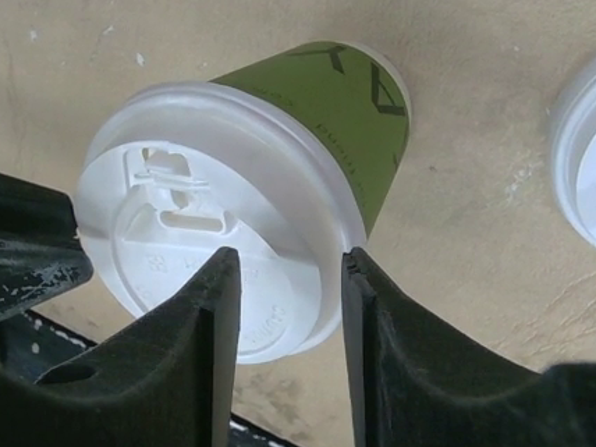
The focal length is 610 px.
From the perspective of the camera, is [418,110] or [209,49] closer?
[418,110]

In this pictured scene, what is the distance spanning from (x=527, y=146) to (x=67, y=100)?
24.2cm

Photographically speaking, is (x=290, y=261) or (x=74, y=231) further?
(x=74, y=231)

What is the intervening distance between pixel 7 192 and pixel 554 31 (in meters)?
0.186

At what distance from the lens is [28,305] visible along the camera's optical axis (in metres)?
0.164

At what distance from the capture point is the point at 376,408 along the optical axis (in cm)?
8.7

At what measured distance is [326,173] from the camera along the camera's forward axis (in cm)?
15.3

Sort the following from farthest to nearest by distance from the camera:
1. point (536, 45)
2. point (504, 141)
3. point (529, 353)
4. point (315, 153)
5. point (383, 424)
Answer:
1. point (529, 353)
2. point (504, 141)
3. point (536, 45)
4. point (315, 153)
5. point (383, 424)

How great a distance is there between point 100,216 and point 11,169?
0.828 feet

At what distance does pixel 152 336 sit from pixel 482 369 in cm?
4.7

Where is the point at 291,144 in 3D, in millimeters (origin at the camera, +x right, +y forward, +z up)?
(-2, 151, 20)

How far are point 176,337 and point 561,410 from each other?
64 millimetres

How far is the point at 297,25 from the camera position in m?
0.252

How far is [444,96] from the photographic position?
9.48 inches

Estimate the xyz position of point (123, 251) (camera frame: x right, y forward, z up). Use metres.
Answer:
(-0.052, 0.179, -0.008)

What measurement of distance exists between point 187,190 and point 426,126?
5.07 inches

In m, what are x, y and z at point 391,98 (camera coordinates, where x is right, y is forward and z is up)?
(0.036, 0.229, 0.048)

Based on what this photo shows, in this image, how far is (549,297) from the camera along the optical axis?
0.872 ft

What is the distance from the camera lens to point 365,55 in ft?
0.775

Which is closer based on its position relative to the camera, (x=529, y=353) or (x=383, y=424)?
(x=383, y=424)

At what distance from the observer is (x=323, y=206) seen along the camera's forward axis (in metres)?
0.151

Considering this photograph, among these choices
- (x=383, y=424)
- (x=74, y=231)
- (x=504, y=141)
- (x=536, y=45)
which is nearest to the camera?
(x=383, y=424)

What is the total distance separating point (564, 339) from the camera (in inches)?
10.75
